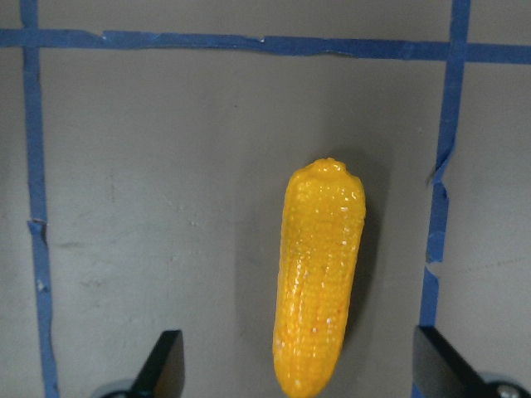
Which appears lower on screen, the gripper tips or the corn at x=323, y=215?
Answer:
The gripper tips.
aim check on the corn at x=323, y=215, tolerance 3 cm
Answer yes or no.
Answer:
No.
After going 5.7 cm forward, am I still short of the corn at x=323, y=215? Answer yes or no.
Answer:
No.
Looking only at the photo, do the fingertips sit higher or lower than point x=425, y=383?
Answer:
Higher.
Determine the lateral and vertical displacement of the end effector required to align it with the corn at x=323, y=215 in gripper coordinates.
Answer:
Right 1.5 cm; up 4.8 cm.
